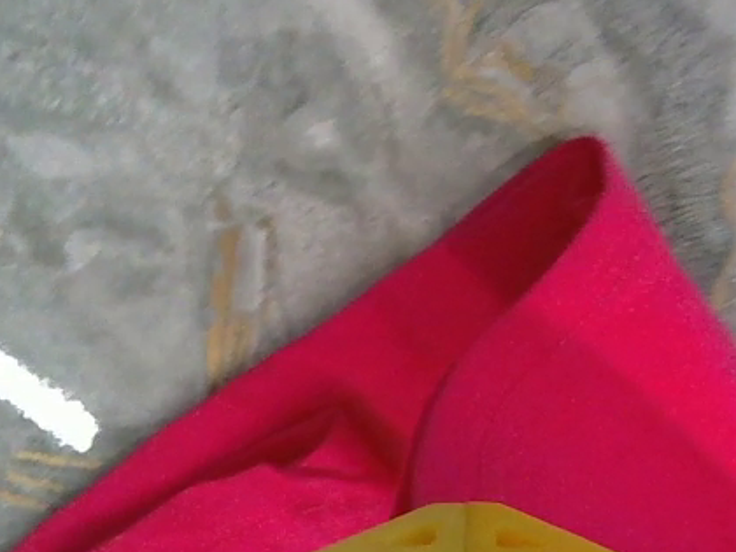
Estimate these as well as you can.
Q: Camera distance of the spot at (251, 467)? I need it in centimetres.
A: 15.9
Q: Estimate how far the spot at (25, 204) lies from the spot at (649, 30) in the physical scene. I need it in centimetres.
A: 14.0
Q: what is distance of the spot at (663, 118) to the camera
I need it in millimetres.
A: 156
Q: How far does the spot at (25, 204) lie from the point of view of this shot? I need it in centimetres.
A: 15.0
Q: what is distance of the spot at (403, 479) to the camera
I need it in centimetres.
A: 16.5
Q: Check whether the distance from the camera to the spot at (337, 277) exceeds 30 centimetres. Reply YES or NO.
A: NO
